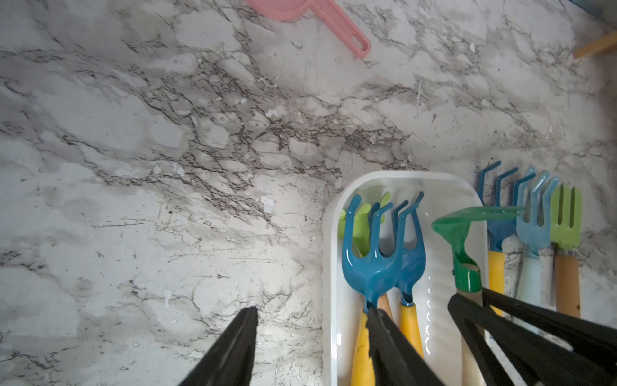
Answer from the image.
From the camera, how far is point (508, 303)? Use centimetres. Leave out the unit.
15.9
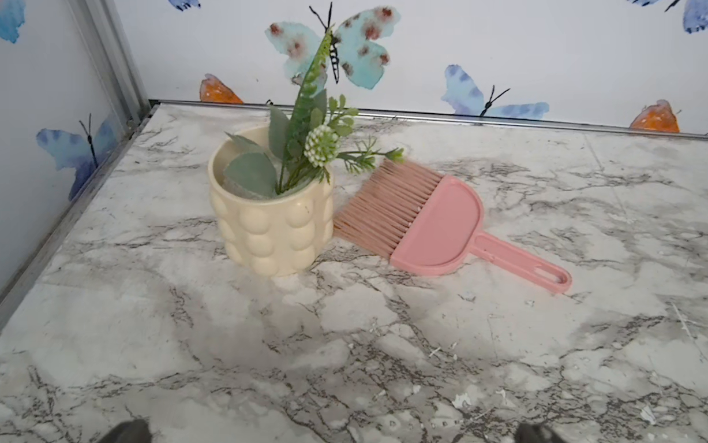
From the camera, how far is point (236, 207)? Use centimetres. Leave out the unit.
26.1
